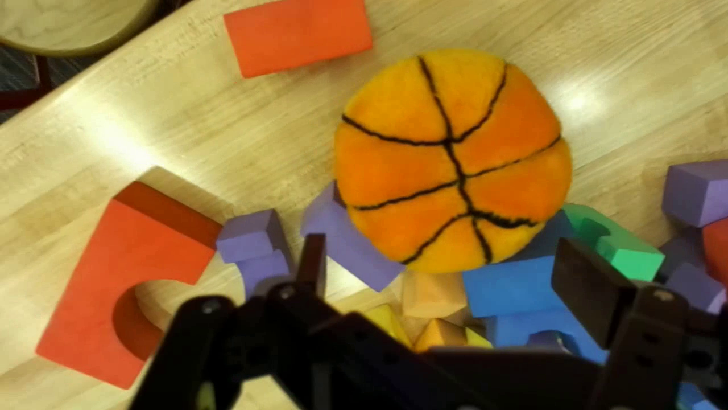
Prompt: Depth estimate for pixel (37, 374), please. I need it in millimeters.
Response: About 362 mm.

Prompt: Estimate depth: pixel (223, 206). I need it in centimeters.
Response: About 31.5 cm.

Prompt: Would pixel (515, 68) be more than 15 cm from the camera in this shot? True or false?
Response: True.

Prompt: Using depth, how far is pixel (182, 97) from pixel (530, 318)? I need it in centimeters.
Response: About 28.0 cm.

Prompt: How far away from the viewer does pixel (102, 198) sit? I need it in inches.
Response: About 12.1 in.

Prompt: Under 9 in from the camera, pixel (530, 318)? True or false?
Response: False.

